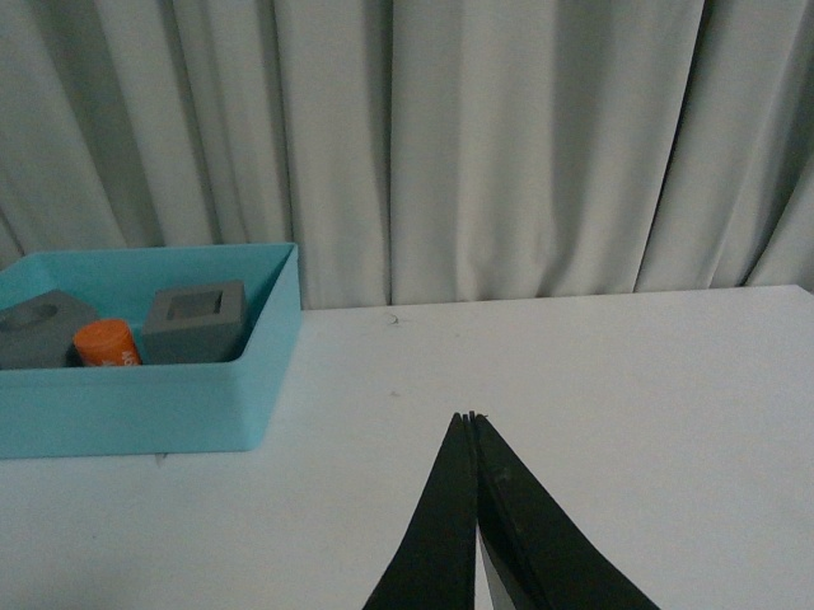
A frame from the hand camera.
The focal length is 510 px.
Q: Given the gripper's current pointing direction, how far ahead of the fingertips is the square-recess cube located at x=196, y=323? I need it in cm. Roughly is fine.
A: 33 cm more.
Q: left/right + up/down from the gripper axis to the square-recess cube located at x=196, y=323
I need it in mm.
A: The gripper should go 211 mm to the left and 182 mm down.
